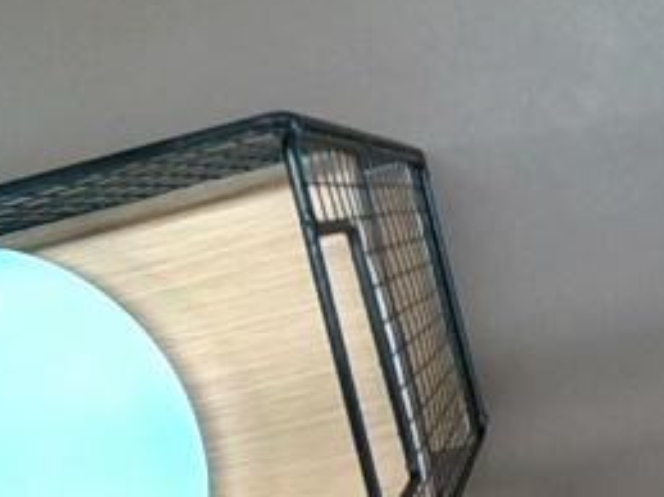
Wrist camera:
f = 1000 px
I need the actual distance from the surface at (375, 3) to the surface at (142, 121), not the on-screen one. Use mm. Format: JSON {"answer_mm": 144}
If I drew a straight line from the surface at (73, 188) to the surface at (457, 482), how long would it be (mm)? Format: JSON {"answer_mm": 209}
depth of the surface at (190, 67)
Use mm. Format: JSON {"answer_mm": 563}
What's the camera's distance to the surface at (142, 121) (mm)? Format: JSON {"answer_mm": 572}
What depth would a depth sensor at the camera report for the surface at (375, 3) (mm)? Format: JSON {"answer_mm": 536}
